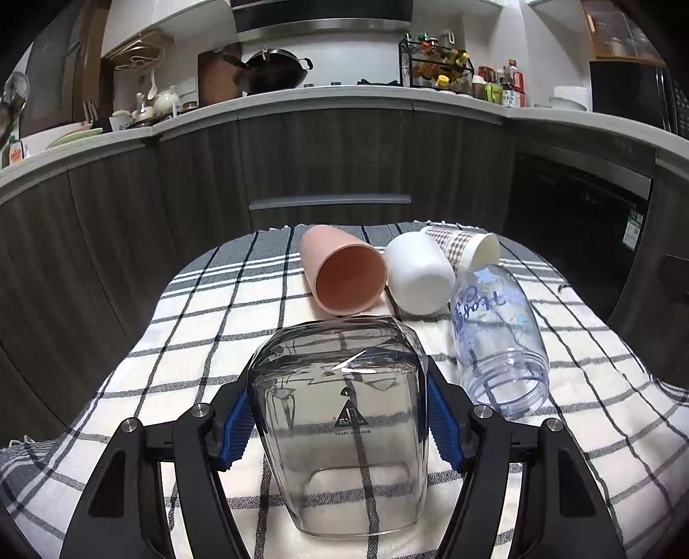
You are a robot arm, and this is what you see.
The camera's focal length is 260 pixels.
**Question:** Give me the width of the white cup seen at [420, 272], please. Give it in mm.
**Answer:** about 63 millimeters

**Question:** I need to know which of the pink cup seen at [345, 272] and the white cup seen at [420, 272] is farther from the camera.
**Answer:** the pink cup

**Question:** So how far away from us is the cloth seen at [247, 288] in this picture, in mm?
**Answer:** about 311 millimeters

